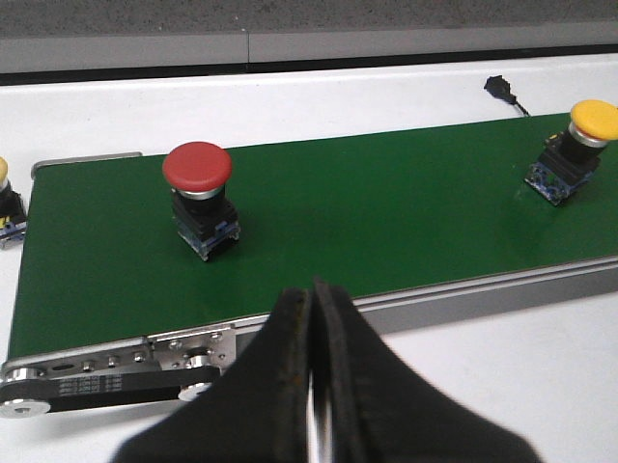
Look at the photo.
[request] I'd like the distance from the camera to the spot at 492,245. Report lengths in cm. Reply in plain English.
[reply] 34.4 cm or so.
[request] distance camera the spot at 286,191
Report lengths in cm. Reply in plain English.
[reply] Estimated at 36.1 cm.
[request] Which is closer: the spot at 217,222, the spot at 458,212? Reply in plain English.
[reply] The spot at 217,222 is the nearer one.
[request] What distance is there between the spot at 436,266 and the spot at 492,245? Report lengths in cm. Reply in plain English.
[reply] Approximately 4.8 cm.
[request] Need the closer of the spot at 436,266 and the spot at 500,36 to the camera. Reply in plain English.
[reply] The spot at 436,266.
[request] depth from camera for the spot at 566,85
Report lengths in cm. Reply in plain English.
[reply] 58.6 cm from the camera.
